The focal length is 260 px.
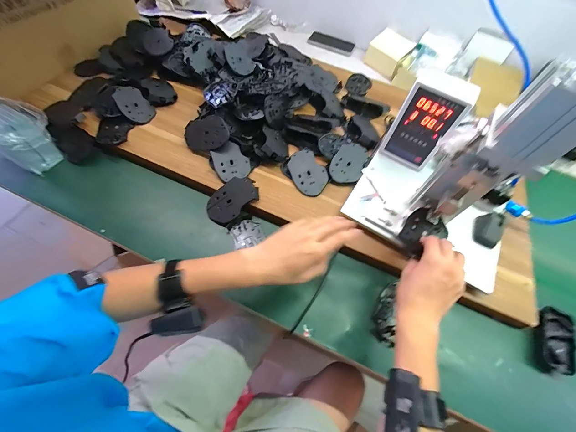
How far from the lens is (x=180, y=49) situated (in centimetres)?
70.3

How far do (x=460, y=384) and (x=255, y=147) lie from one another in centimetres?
59.6

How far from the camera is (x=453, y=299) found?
1.202 feet

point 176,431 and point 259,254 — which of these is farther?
point 176,431

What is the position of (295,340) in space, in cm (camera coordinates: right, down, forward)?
(3.2, 52.4, 109.2)

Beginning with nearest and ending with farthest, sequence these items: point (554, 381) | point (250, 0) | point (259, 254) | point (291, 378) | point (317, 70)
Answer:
point (259, 254) < point (554, 381) < point (317, 70) < point (250, 0) < point (291, 378)

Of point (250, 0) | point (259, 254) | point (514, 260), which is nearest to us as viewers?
point (259, 254)

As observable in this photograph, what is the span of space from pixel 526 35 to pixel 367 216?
764 mm

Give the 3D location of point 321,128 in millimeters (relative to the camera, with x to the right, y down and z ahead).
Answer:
(83, -217, 641)

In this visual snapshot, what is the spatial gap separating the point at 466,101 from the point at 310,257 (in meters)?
0.393

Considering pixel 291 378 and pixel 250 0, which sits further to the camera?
pixel 291 378

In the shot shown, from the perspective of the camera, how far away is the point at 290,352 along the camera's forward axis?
1.077 meters

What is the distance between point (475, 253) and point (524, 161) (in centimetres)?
25.2

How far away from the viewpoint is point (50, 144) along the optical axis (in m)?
0.544

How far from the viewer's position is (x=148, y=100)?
0.637 metres

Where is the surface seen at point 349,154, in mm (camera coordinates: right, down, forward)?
(143, -142, 598)

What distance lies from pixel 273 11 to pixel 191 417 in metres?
1.293

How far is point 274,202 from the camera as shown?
0.543 metres

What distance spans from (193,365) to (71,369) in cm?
27.0

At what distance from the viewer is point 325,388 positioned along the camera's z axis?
1.873ft

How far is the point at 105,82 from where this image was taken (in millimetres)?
636

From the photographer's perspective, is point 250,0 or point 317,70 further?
point 250,0

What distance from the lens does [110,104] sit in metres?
0.630
